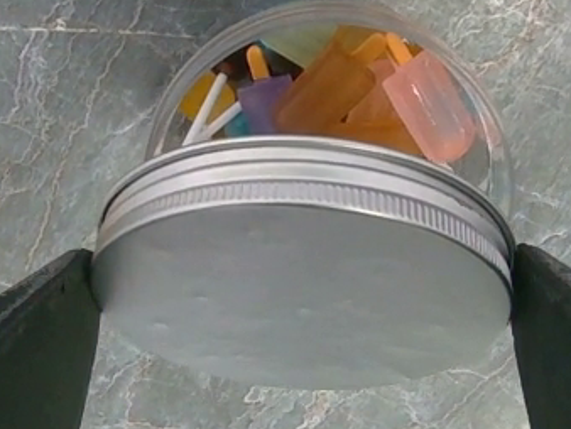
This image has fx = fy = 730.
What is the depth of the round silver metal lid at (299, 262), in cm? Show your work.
Actual span ~ 7.5 cm
Edges: (96, 251), (509, 274)
Span in the image = sqrt((509 - 96)**2 + (274 - 251)**2) = 414 px
Depth = focal length * actual span / span in the image = 730 * 7.5 / 414 = 13.2 cm
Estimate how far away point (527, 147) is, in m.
0.220
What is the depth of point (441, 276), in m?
0.132
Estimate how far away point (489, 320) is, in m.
0.142
